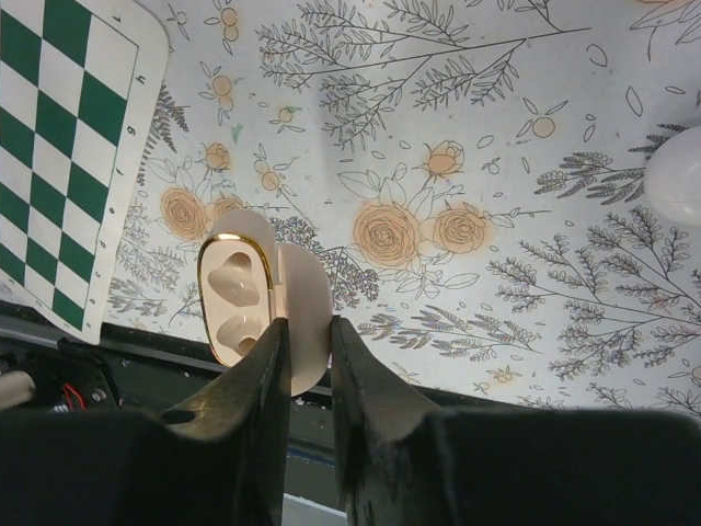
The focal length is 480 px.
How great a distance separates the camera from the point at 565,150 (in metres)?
0.223

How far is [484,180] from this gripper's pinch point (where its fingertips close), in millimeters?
137

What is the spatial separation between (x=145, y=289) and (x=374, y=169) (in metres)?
0.229

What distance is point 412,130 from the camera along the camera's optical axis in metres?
0.244

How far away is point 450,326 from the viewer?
0.289 metres

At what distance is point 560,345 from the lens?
0.270m

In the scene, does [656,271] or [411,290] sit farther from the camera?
[411,290]

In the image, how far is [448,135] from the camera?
0.783ft

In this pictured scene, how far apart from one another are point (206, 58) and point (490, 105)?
0.519 feet

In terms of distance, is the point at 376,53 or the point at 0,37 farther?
the point at 0,37

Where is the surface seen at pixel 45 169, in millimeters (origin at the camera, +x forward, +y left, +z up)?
(354, 241, 74)

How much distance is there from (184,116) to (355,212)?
0.123m

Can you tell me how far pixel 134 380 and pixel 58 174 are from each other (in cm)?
20.8

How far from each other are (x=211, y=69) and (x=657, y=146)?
0.226 metres

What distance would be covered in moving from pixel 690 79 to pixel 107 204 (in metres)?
0.353

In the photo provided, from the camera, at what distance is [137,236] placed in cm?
35.3

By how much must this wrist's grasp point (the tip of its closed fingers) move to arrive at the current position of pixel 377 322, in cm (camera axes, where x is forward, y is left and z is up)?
(16.0, -2.9, -1.9)

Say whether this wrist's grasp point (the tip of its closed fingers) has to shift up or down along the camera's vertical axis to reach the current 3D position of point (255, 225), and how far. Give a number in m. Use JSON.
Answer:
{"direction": "up", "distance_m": 0.032}

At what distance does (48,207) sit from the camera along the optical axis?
37.5 cm

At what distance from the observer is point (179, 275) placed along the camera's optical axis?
14.04 inches

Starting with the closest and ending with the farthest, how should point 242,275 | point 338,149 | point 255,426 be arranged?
1. point 255,426
2. point 242,275
3. point 338,149

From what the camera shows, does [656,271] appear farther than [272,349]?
Yes

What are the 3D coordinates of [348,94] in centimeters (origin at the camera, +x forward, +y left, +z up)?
(24.6, 0.1, 8.7)

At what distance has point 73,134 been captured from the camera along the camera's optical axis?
327mm

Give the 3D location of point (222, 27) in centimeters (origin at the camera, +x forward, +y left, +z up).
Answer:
(25.3, 7.0, 12.8)

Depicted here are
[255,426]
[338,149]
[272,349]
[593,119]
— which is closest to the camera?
[255,426]

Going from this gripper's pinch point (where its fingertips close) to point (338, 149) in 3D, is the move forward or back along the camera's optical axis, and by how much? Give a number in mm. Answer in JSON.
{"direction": "forward", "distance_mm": 114}
